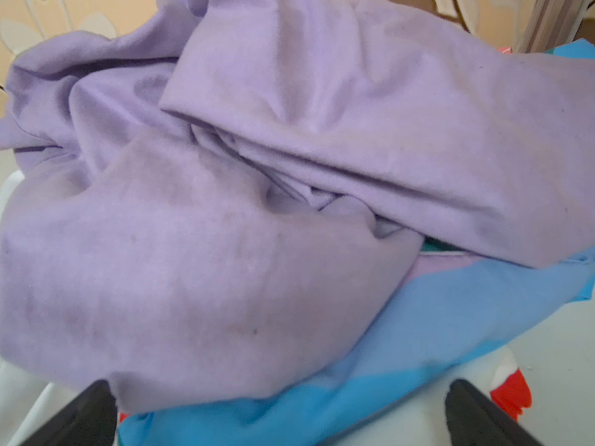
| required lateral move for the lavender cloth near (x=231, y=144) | left |
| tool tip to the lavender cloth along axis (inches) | 3.0 |
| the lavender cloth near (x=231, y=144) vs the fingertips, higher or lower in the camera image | higher |
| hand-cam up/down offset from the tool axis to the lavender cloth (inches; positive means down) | -1.8 |
